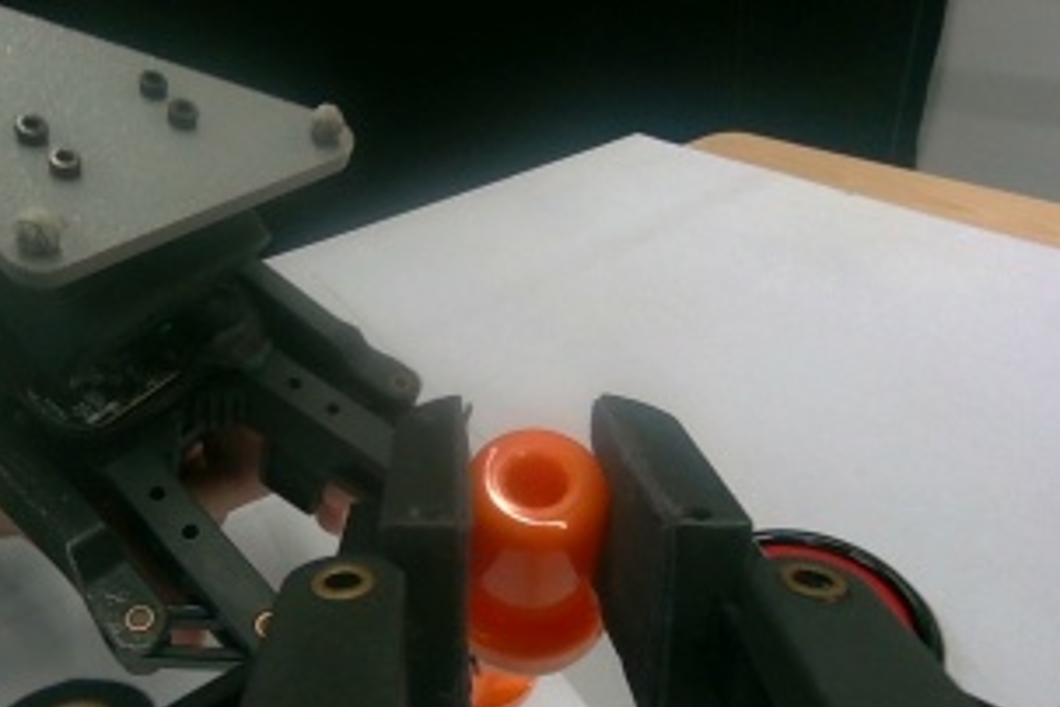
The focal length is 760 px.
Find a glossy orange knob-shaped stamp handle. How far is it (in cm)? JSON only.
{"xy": [540, 491], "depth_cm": 9.3}
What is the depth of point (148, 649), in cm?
13.0
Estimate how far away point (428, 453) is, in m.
0.083
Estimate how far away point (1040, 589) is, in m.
0.218
